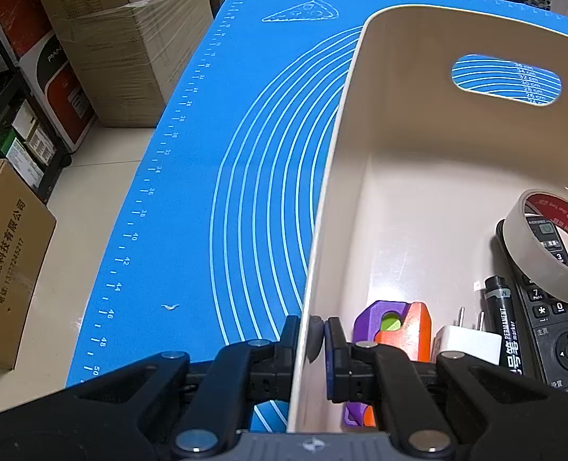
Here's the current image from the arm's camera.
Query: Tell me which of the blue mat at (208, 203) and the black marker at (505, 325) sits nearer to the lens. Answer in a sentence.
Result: The nearer to the camera, of the blue mat at (208, 203) and the black marker at (505, 325), is the black marker.
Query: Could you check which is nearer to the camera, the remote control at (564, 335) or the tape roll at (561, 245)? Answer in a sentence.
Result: Looking at the remote control at (564, 335) and the tape roll at (561, 245), the camera sits closer to the remote control.
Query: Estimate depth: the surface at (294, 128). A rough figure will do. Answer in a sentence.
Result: Looking through the camera, the surface at (294, 128) is about 31 cm away.
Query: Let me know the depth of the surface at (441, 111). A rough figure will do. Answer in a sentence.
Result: Along the camera's viewing axis, the surface at (441, 111) is 25 cm out.
